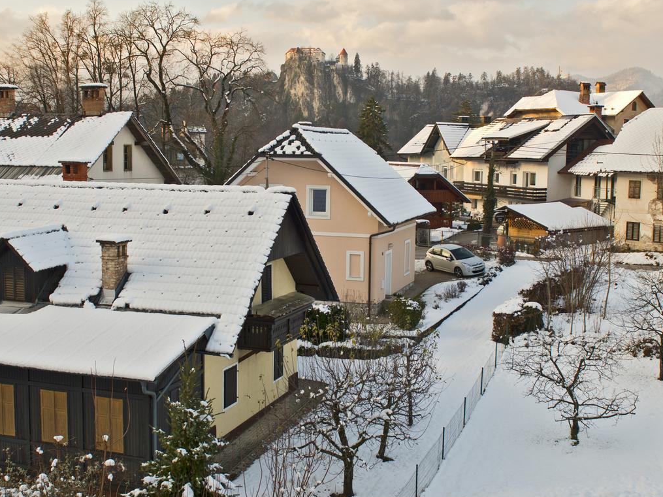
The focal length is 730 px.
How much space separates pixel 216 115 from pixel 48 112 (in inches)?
520

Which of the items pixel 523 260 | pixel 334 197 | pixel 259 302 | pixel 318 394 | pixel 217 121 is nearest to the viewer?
pixel 318 394

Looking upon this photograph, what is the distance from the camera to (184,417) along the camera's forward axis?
33.6 ft

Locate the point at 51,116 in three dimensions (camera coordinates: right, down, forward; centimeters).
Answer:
(-1379, -649, 3564)

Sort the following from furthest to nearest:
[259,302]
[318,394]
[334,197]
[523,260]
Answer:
[523,260] → [334,197] → [259,302] → [318,394]

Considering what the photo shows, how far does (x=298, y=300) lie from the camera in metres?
19.3

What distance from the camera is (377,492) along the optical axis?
16.0 meters

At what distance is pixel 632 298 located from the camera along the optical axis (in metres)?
28.9

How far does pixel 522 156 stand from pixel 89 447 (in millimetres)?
48270

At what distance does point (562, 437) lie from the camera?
19.3 meters

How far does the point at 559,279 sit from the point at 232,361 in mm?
16803

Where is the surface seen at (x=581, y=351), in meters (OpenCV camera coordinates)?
(6.84, 2.81, 19.95)

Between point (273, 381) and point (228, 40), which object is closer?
point (273, 381)

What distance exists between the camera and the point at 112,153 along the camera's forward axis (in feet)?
110

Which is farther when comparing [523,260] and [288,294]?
[523,260]

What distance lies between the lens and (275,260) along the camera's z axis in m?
19.7

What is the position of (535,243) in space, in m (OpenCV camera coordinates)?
(11.76, -0.30, 42.06)

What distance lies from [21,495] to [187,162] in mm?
43166

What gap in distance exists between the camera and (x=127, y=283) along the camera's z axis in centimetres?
1756

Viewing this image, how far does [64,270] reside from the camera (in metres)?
18.3

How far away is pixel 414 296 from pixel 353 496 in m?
16.7

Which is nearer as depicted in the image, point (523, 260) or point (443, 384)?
point (443, 384)

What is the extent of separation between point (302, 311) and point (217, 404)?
342 centimetres
